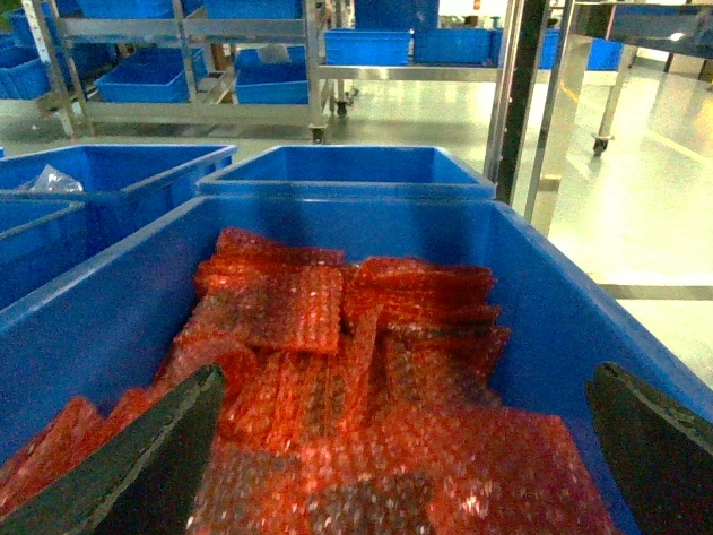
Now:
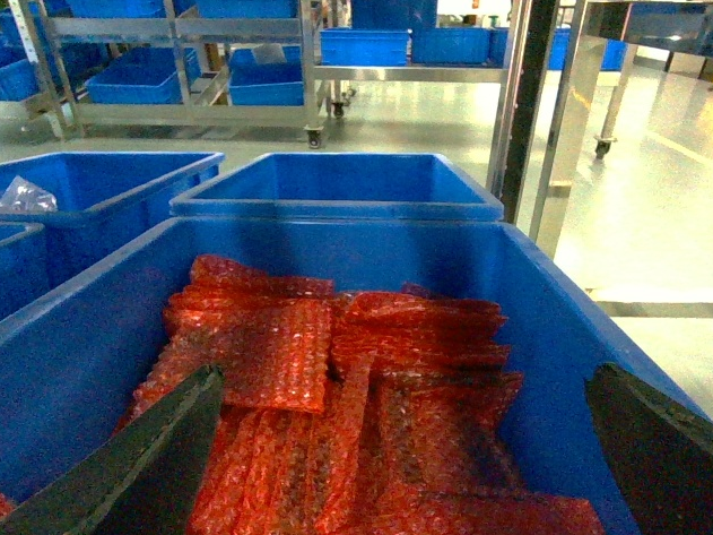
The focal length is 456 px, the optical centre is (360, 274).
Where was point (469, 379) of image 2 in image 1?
[464, 333]
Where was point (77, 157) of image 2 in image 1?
[98, 149]
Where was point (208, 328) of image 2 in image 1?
[234, 289]
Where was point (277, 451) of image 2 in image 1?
[299, 383]
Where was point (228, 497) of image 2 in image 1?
[263, 408]
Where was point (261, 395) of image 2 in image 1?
[284, 339]
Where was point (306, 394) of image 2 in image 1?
[323, 338]
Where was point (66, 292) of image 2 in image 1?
[120, 248]
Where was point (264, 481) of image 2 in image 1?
[291, 401]
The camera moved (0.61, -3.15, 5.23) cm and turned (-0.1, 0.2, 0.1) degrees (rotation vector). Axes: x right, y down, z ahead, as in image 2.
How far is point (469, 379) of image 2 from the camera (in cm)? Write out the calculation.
Same point in image 1: (464, 333)
Lens distortion: small
Without the rotation = (464, 333) rotated by (0.1, -0.2, -0.1) degrees = (462, 332)
Shift in y = 332 − 379 = -47 px
Pixels from centre = 332 − 274 = 58 px
Depth = (focal length × move down − pixels from centre × move ahead) / shift = (456 × (-3.15) − 58 × 5.23) / (-47) = (-1436.4 − 303.34) / (-47) = -1739.74 / (-47) = 37.0 cm
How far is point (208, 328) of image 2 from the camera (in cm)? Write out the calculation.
Same point in image 1: (234, 289)
Lens distortion: small
Without the rotation = (234, 289) rotated by (0.1, -0.2, -0.1) degrees = (232, 288)
Shift in y = 288 − 328 = -40 px
Pixels from centre = 288 − 274 = 14 px
Depth = (focal length × move down − pixels from centre × move ahead) / shift = (456 × (-3.15) − 14 × 5.23) / (-40) = (-1436.4 − 73.22) / (-40) = -1509.62 / (-40) = 37.7 cm
